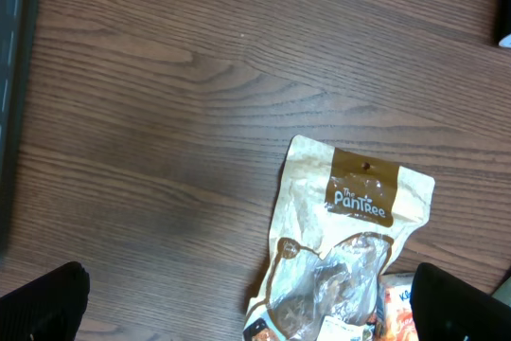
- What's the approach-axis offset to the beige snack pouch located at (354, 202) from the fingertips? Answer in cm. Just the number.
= 17.6
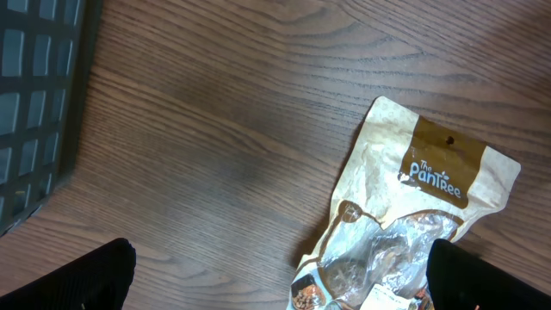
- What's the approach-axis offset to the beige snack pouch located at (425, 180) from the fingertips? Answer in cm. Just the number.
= 13.9
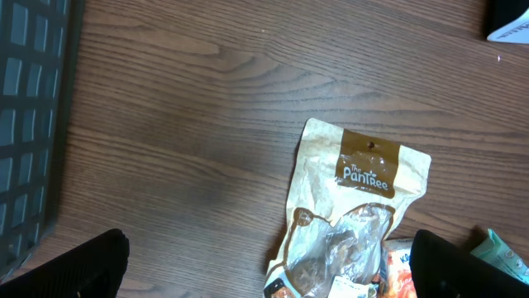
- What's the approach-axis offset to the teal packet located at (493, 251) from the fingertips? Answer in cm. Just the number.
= 15.8
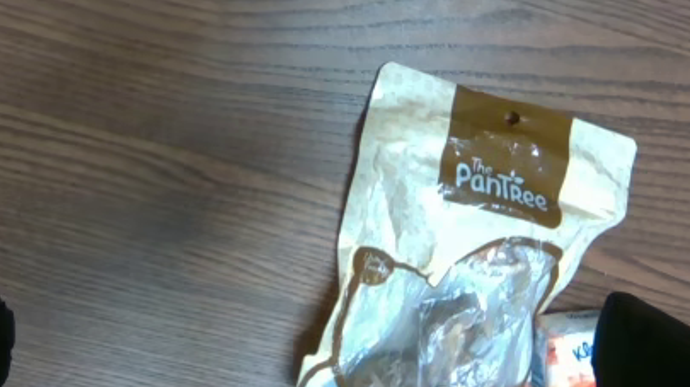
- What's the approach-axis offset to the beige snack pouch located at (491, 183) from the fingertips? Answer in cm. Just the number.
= 17.6
